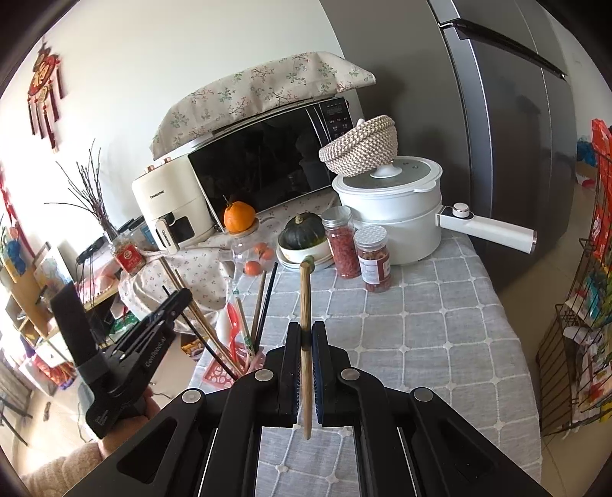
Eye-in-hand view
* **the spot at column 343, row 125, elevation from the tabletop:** 27.6 cm
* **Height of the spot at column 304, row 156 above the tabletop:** 22.3 cm
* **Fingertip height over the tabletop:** 22.8 cm
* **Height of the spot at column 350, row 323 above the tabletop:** 0.0 cm
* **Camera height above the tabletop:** 33.1 cm
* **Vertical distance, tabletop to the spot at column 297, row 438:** 0.0 cm
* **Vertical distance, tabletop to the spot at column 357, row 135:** 27.1 cm
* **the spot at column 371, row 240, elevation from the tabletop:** 11.3 cm
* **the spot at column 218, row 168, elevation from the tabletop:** 28.5 cm
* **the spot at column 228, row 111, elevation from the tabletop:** 41.4 cm
